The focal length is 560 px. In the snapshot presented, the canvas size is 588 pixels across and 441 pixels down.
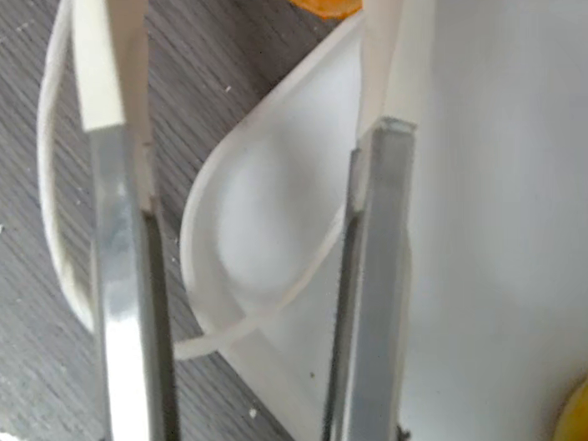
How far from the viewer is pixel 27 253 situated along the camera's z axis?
5.84 inches

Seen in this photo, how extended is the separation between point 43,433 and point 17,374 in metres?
0.02

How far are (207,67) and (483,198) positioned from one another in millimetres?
88

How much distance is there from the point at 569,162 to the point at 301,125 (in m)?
0.08

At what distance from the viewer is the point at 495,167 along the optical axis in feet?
0.56

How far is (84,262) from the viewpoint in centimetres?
15.2

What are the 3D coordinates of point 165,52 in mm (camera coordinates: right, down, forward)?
(-36, -44, 150)

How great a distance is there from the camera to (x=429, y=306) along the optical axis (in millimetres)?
171

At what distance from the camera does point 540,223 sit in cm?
17.5

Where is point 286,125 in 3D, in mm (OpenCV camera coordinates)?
(-3, -25, 155)

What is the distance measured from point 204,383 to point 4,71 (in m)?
0.10

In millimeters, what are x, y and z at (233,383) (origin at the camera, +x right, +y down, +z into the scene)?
(-18, 42, 164)

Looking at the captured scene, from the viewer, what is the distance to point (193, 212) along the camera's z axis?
0.469 ft

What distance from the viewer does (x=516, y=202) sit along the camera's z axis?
0.17 metres

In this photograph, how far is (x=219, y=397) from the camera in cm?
16.4

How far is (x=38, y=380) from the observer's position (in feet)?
0.50
